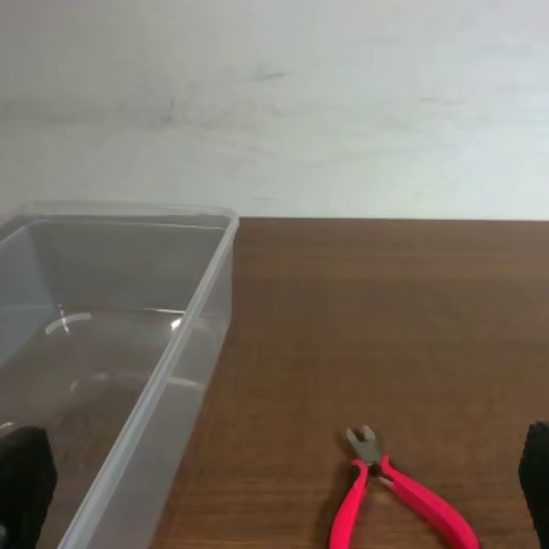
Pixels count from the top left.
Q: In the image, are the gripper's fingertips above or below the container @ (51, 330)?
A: below
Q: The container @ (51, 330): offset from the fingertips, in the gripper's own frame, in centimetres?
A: left: 20.6 centimetres; down: 15.6 centimetres; forward: 28.7 centimetres
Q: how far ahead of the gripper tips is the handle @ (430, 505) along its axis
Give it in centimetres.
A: ~11.5 centimetres
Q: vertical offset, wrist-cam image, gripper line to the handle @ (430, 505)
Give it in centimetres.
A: down: 15.8 centimetres
